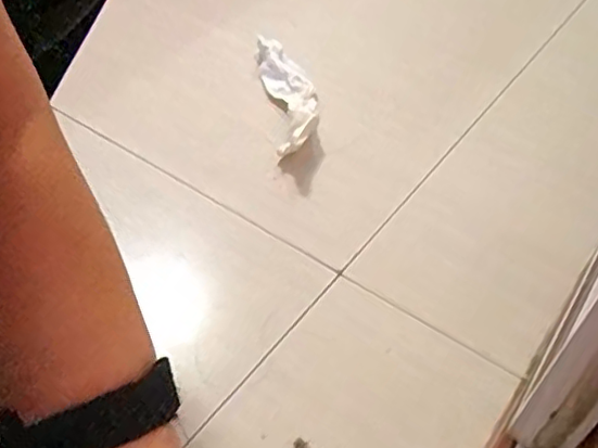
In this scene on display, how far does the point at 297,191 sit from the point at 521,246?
230mm

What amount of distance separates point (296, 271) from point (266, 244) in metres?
0.04

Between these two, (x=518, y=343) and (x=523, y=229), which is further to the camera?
(x=523, y=229)

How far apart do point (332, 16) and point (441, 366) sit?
0.62 meters

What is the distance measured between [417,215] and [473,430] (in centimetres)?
24.7

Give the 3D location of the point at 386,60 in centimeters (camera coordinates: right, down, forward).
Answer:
(11.9, -22.2, 92.2)

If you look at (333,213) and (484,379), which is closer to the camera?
(484,379)

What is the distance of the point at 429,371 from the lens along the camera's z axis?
56.3 centimetres

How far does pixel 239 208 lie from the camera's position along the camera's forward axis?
69.0 cm

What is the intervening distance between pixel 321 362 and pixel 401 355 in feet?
0.22

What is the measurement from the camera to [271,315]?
0.61m

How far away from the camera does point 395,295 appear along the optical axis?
621mm

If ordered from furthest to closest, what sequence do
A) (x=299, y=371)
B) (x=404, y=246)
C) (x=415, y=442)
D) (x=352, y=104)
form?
(x=352, y=104)
(x=404, y=246)
(x=299, y=371)
(x=415, y=442)

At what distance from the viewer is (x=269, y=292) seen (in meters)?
0.63

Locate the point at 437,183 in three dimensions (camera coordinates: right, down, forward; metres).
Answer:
(0.152, -0.044, 0.746)

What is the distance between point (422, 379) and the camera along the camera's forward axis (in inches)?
21.90

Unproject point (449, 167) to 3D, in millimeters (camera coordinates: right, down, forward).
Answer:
(169, -63, 764)

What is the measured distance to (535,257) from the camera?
2.142 ft

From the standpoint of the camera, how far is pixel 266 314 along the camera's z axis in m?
0.61

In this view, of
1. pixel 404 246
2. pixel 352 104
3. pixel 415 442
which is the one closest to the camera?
pixel 415 442

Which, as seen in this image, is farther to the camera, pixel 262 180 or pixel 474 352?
pixel 262 180

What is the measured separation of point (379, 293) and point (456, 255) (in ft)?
0.31

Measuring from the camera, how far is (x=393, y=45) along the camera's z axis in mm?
958
